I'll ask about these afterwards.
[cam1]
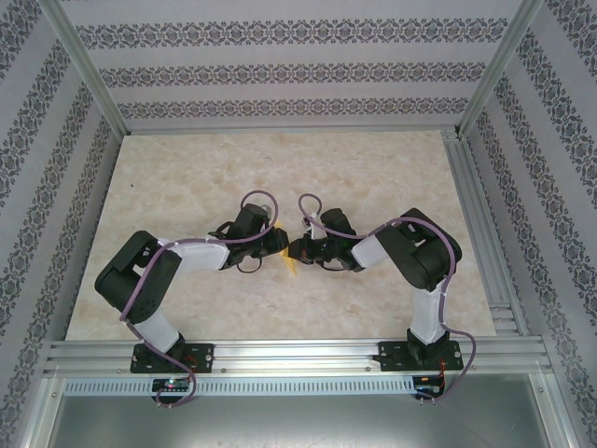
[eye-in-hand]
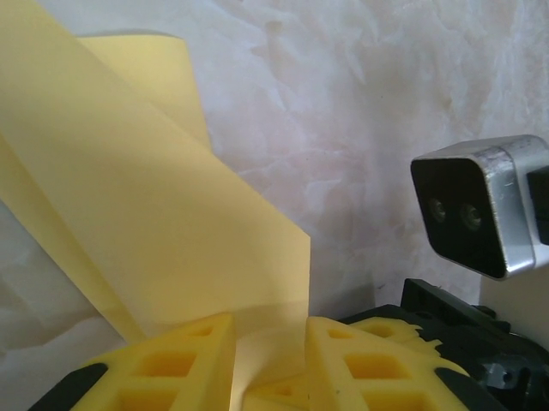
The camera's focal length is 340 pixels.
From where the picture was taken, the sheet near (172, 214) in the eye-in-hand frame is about 8 cm away.
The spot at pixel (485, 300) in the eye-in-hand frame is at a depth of 13 cm.
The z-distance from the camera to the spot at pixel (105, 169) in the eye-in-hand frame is 8 cm.
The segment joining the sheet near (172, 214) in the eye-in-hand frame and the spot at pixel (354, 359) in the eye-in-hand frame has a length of 5 cm.
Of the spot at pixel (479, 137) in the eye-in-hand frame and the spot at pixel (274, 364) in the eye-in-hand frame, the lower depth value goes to the spot at pixel (274, 364) in the eye-in-hand frame.
